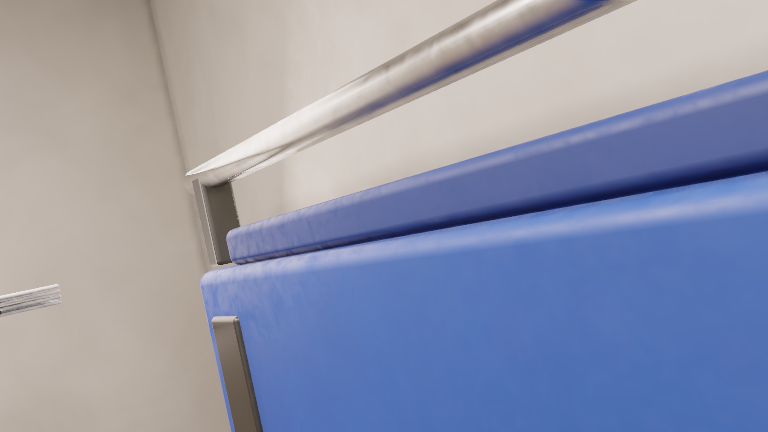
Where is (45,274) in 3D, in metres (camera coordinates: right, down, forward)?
(-1.340, 0.232, 2.769)

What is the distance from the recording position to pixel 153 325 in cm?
297.4

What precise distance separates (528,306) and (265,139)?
3.401 feet

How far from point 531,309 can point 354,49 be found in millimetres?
1299

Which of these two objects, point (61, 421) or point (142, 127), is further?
point (142, 127)

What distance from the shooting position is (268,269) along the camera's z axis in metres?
1.294

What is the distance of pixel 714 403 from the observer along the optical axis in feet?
1.955

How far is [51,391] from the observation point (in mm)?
2729

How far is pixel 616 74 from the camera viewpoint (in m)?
1.253

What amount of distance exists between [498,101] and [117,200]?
200.9cm

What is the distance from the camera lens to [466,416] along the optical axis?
2.882 ft

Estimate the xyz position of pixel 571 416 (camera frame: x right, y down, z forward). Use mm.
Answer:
(196, 210, 733)

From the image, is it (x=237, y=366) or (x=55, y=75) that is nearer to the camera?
(x=237, y=366)

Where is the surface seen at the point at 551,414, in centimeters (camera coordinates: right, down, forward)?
(18.1, 21.4, 75.6)

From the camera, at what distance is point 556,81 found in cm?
136.5

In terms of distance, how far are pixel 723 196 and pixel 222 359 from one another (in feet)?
3.947

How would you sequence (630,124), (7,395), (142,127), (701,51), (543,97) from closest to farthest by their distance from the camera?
(630,124) < (701,51) < (543,97) < (7,395) < (142,127)

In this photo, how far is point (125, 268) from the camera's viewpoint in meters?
2.940

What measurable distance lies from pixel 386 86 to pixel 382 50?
0.601 metres

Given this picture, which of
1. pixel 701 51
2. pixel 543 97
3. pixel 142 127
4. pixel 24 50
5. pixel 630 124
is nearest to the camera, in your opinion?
pixel 630 124

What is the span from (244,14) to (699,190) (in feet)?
6.801

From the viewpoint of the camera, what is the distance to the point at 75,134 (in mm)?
2897
